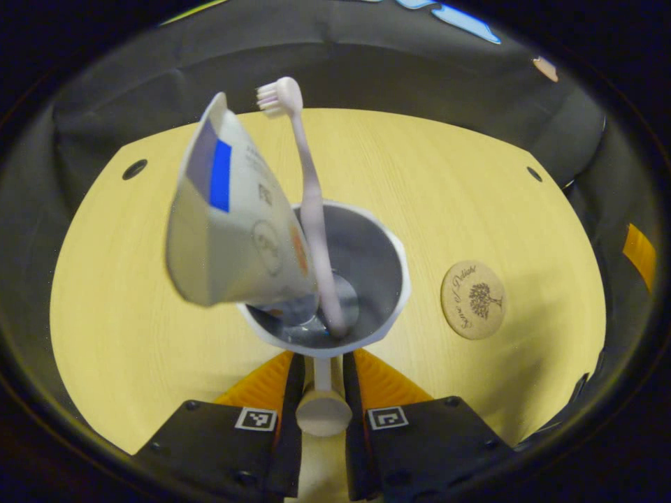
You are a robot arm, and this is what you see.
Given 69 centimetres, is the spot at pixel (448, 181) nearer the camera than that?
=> Yep.
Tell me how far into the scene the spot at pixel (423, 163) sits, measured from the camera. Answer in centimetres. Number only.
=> 31.7
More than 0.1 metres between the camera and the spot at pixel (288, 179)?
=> Yep.
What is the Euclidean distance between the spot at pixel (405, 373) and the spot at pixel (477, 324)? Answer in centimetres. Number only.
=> 10.2
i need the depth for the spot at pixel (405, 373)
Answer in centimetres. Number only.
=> 17.3
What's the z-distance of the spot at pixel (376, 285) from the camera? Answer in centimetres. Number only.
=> 12.3
